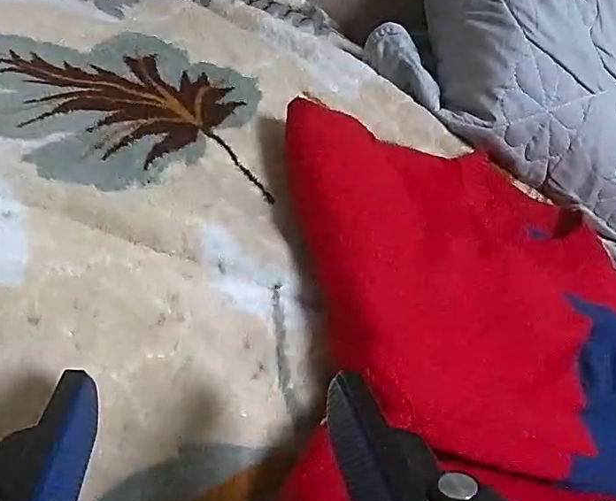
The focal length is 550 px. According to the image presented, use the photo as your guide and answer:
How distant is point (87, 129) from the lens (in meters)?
0.198

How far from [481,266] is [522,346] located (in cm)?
4.8

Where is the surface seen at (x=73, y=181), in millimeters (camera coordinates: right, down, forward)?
(-82, -25, 177)

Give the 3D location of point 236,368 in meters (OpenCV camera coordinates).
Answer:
(-0.022, 0.037, 0.168)

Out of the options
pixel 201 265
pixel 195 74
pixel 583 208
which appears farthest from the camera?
pixel 583 208

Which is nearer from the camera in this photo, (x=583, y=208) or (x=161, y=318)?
(x=161, y=318)

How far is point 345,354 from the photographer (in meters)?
0.189

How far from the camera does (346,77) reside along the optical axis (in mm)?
346

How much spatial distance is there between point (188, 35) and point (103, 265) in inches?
7.20

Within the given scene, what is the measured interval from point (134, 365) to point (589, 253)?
1.179 ft

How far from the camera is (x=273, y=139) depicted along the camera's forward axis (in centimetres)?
26.8

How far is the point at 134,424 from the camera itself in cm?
13.5

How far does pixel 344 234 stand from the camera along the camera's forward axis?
0.711ft

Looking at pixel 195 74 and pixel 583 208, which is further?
pixel 583 208

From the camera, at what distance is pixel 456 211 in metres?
0.304

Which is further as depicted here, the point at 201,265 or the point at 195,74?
the point at 195,74

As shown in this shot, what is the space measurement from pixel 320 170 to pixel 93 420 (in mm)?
155

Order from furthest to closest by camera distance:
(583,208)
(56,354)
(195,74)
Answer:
(583,208)
(195,74)
(56,354)

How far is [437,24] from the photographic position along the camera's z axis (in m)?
0.394

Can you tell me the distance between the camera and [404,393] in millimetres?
177

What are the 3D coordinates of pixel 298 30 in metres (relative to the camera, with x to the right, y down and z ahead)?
(-0.002, -0.151, 0.353)

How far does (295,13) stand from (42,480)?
0.399 metres
